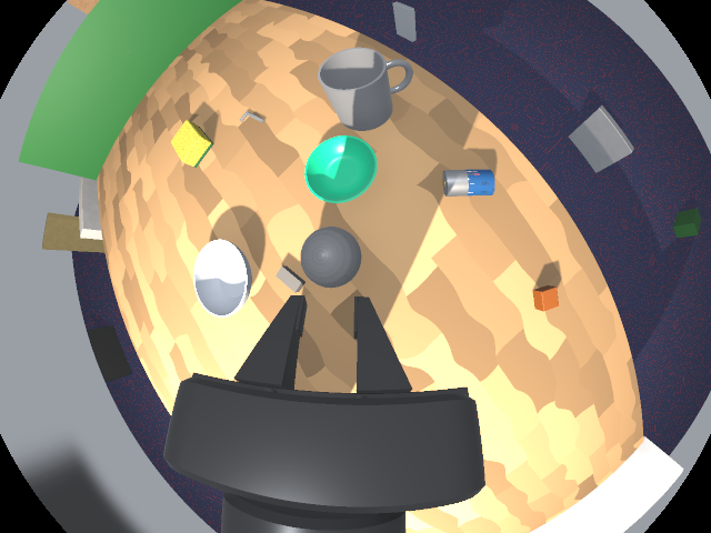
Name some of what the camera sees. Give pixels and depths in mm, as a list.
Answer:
- hex key (251, 116): 349 mm
- block (290, 279): 316 mm
- ball (330, 257): 247 mm
- bowl (340, 169): 314 mm
- mug (367, 99): 241 mm
- battery (468, 182): 253 mm

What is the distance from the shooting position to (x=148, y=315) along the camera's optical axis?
41.4 cm

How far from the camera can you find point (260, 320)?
343mm

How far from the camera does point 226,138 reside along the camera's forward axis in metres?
0.366

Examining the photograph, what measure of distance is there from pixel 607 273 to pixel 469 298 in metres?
1.508

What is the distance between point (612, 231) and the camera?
0.896 metres

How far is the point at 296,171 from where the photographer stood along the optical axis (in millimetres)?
333

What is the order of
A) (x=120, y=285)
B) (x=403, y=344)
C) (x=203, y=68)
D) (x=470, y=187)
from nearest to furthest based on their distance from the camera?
(x=470, y=187) → (x=403, y=344) → (x=203, y=68) → (x=120, y=285)

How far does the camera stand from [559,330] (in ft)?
0.822

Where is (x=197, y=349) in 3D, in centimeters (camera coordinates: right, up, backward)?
(-29.8, -15.6, -37.5)

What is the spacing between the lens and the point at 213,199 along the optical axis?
1.203ft

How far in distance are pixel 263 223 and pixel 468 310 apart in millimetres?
308

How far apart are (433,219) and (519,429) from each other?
347 mm

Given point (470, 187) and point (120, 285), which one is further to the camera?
point (120, 285)

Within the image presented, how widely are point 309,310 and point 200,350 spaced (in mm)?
249

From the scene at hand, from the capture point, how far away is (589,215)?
37.16 inches

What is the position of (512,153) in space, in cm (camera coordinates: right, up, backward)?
(22.0, 15.7, -26.7)
